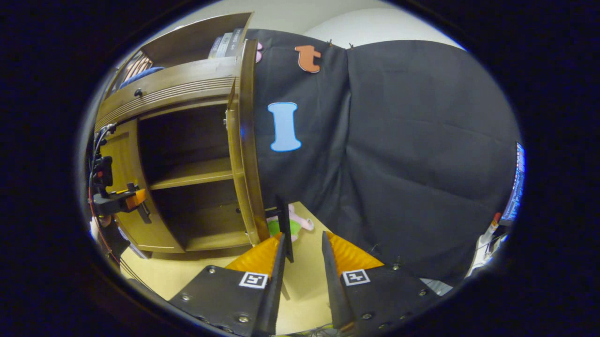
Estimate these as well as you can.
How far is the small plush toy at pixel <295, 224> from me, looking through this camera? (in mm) I'd estimate 595 millimetres.
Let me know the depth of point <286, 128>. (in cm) It's roughly 81 centimetres from the lens.
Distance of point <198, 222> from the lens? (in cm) About 53 centimetres from the camera.
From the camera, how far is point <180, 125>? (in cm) Looks like 46 centimetres.
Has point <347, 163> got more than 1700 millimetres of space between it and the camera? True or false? false
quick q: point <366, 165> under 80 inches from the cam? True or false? true
